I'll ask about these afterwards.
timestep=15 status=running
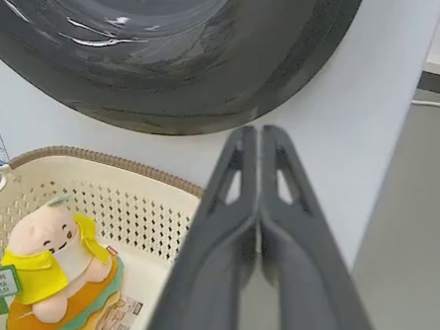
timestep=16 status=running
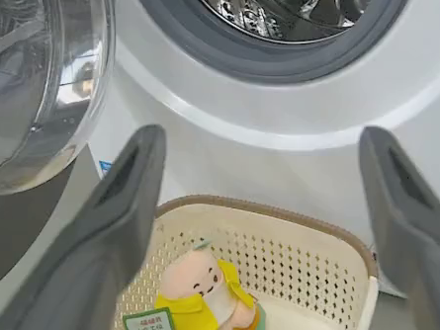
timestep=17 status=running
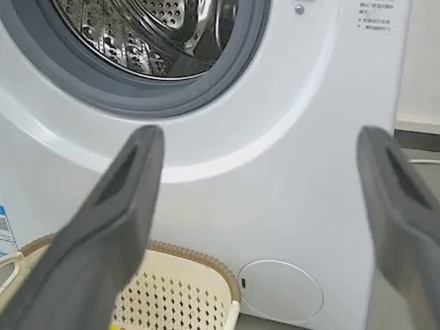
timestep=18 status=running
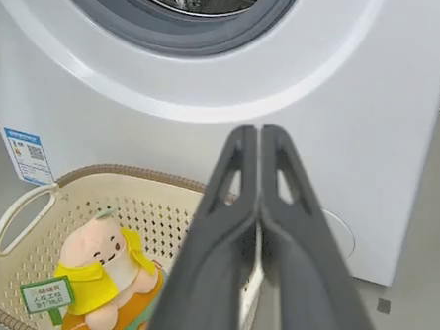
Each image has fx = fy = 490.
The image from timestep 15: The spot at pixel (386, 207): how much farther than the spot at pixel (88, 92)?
Roughly 258 millimeters farther from the camera.
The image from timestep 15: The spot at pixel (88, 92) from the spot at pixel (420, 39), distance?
Roughly 339 millimeters.
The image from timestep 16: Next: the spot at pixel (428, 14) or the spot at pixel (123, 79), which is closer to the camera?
It looks like the spot at pixel (428, 14) is nearer.
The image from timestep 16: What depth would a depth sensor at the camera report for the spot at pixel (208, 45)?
Approximately 579 millimeters.
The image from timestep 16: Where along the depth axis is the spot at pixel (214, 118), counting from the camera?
About 626 millimeters from the camera.
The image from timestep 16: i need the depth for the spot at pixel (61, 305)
Maybe 76 millimeters.
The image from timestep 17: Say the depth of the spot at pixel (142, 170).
Maybe 101 millimeters.
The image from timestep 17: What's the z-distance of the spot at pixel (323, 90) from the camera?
About 468 millimeters from the camera.
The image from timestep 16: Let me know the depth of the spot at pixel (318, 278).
The spot at pixel (318, 278) sits about 634 millimeters away.
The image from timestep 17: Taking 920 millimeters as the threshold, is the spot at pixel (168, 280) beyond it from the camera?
No
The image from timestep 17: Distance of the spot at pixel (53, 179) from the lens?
674 millimeters or so.
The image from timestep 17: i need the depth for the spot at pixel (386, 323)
I'd say 711 millimeters.
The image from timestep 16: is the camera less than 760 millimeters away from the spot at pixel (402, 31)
Yes
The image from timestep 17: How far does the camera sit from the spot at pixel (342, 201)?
Approximately 535 millimeters.
